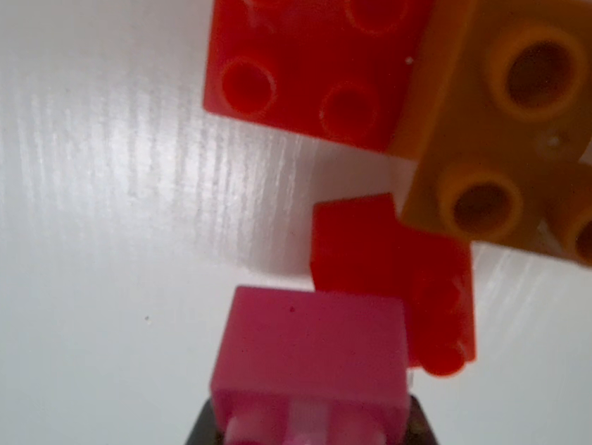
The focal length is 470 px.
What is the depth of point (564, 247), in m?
0.06
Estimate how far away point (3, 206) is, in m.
0.11
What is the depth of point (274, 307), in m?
0.09
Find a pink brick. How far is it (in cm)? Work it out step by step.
Location: (310, 367)
Endpoints: (211, 394), (407, 411)
Size in the image = sqrt((407 - 211)^2 + (411 - 394)^2) = 197 px
Actual size ≈ 3.1 cm
Depth = focal length * actual size / size in the image = 470 * 3.1 / 197 = 7.4 cm
